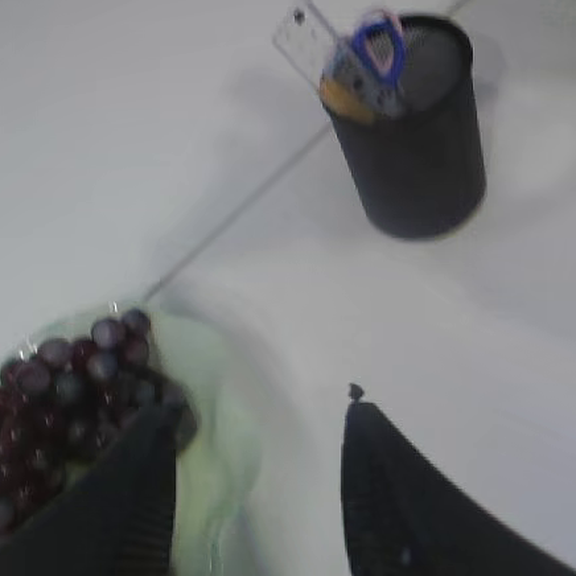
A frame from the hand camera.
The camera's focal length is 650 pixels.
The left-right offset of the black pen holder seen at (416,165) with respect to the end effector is 91 millimetres to the right.
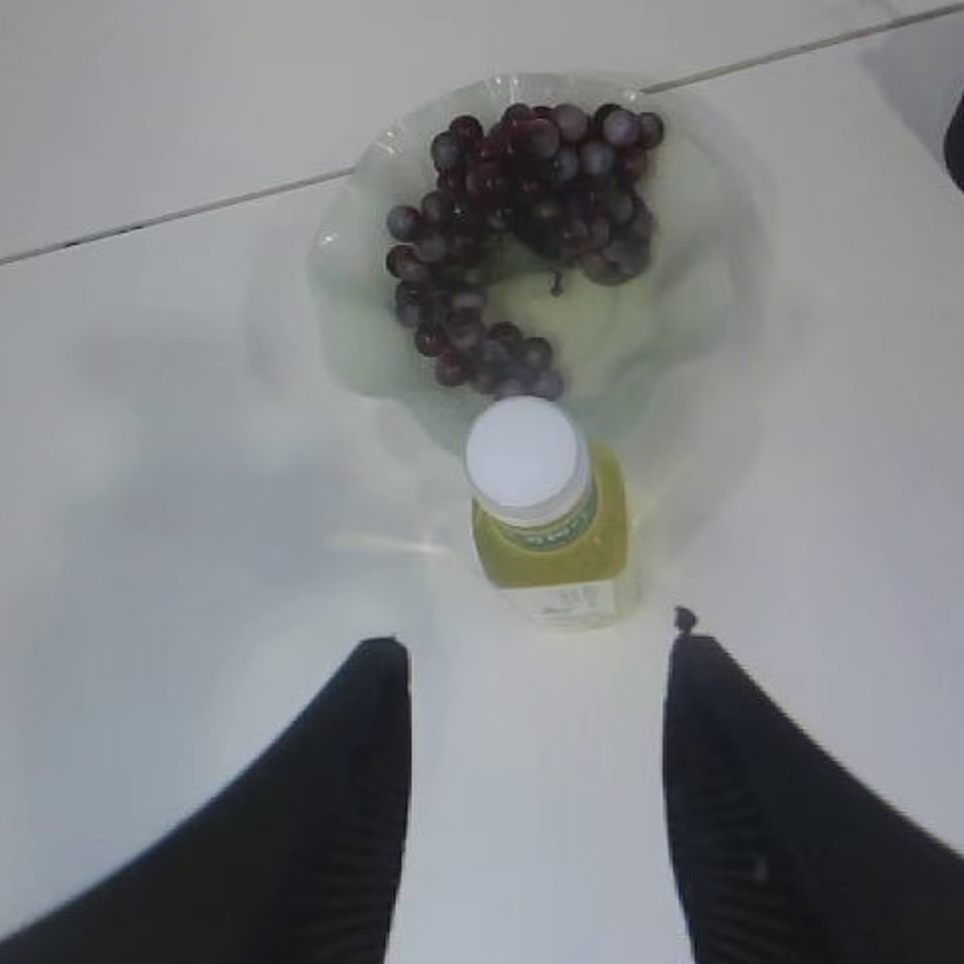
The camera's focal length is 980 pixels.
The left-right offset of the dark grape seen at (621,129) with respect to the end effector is 47 millimetres to the right.
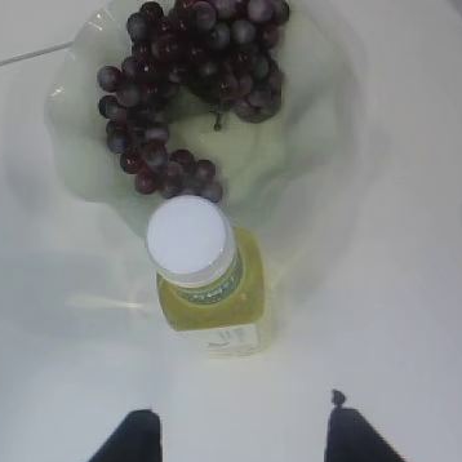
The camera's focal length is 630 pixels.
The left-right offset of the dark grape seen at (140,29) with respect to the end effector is 72 millimetres to the left.
